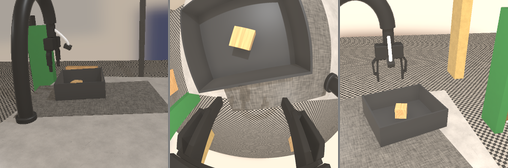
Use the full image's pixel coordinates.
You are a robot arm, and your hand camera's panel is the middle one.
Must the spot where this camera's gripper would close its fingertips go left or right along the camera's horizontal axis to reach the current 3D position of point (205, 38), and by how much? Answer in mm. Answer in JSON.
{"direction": "left", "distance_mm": 155}

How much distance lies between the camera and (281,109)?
131.3cm

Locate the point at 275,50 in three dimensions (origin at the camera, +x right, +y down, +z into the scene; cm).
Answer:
(6.2, -9.8, 22.0)

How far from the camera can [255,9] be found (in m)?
0.168

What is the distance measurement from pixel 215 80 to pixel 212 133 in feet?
7.530

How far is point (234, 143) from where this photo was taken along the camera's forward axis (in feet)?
6.562

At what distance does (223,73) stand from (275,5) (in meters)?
0.279

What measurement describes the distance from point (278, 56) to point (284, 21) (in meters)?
0.115

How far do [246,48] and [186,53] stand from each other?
157 mm

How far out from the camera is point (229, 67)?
0.248 meters

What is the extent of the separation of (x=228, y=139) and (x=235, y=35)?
2.522m

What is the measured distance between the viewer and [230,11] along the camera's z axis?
16.9cm

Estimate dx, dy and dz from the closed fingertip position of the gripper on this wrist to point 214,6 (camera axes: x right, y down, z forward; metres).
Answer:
(-0.122, -0.277, 0.013)

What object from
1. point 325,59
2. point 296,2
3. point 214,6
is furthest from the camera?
point 325,59

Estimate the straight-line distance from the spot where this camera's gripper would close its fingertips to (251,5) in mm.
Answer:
264

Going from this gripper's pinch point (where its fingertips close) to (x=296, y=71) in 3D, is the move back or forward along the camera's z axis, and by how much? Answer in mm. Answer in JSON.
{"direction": "forward", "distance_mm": 35}

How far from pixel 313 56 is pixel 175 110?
4.597ft

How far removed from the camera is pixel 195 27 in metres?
0.165

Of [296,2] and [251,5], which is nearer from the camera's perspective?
[296,2]

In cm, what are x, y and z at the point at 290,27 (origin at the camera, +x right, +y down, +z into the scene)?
(10.8, -16.9, 18.5)

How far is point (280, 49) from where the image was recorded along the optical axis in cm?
21.8

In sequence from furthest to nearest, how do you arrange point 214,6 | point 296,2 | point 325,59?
point 325,59 > point 214,6 > point 296,2

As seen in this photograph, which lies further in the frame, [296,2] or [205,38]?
[205,38]

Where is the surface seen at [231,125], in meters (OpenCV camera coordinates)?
(-0.480, 0.904, 1.567)

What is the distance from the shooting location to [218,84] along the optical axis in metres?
0.201

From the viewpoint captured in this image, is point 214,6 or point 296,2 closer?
point 296,2

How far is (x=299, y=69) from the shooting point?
0.179m
